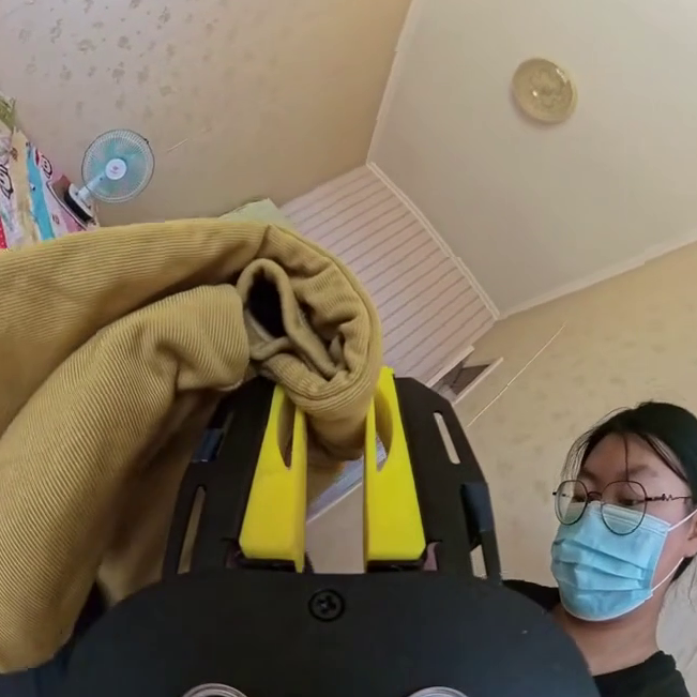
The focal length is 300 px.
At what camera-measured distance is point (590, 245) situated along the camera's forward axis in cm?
147.8

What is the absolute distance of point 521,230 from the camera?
75.49 inches

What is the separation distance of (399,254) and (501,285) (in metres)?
0.969

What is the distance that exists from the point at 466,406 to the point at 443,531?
1631 millimetres

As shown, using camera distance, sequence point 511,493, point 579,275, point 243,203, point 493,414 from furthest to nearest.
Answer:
point 243,203 > point 579,275 > point 493,414 > point 511,493

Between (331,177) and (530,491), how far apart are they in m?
2.933

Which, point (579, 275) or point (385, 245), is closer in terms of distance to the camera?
point (579, 275)

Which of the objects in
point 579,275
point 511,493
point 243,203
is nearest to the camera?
point 511,493

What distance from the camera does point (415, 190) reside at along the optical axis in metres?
2.610

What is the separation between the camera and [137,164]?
0.975 m

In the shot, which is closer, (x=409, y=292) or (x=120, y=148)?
(x=120, y=148)

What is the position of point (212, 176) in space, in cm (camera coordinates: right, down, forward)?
(-89.1, -116.5, 171.8)

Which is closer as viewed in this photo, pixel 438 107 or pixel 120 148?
pixel 120 148

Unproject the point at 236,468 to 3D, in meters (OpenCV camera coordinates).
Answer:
(-0.030, 0.032, 0.074)

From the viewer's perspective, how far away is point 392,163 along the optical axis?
2586mm

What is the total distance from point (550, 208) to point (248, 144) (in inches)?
78.55

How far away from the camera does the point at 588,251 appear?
1519mm

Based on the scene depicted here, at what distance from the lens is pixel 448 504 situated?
2.66 inches

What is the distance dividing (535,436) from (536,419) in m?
0.106

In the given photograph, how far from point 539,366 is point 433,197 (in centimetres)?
187.9

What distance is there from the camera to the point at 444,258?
2.810 metres

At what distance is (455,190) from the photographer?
221.8 cm

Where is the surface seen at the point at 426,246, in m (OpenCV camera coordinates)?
(0.757, -0.989, 2.796)
